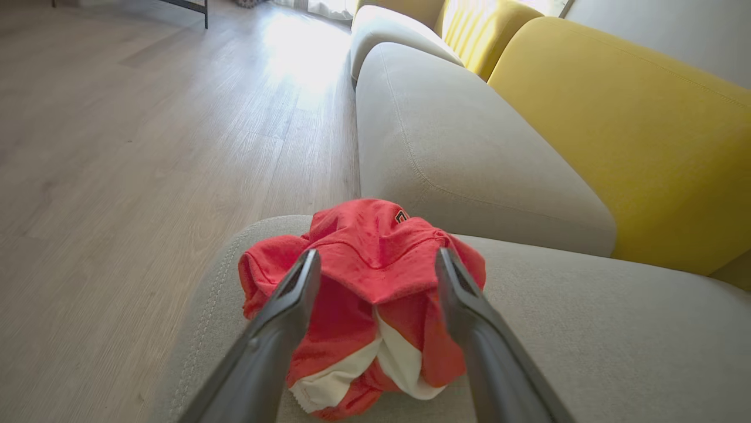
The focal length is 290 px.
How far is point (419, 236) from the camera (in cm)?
20.3
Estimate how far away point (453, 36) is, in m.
1.962
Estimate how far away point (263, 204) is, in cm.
86.7
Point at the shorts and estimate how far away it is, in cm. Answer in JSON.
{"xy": [364, 228], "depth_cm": 21.4}
